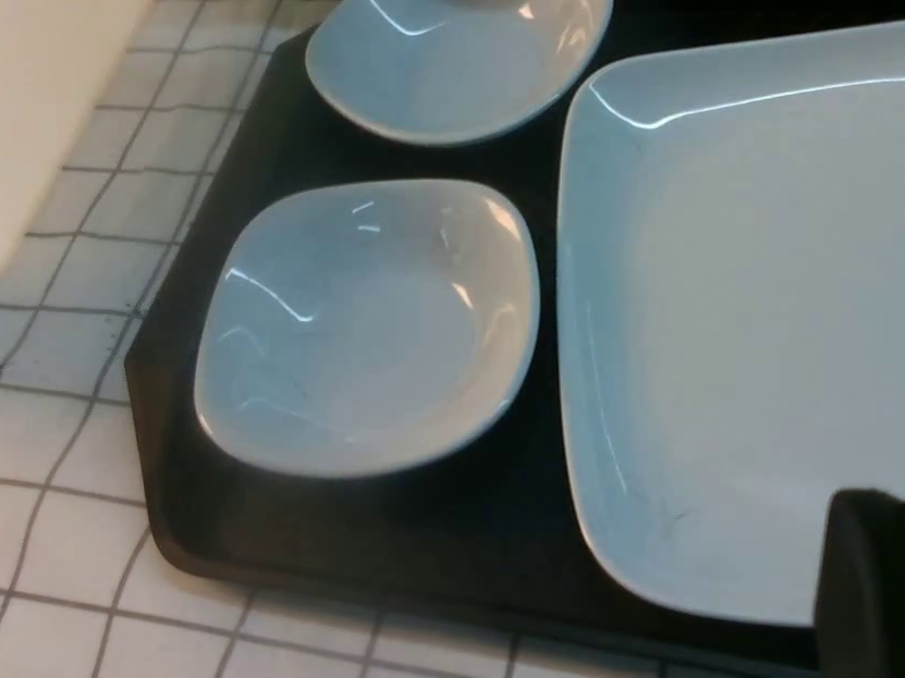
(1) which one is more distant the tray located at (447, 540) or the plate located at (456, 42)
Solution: Probably the plate.
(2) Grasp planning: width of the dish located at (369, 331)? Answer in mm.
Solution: roughly 128 millimeters
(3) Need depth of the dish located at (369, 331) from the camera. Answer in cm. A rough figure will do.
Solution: Roughly 40 centimeters.
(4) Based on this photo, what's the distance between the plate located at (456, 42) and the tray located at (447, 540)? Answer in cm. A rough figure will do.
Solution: I'd say 25 centimeters.
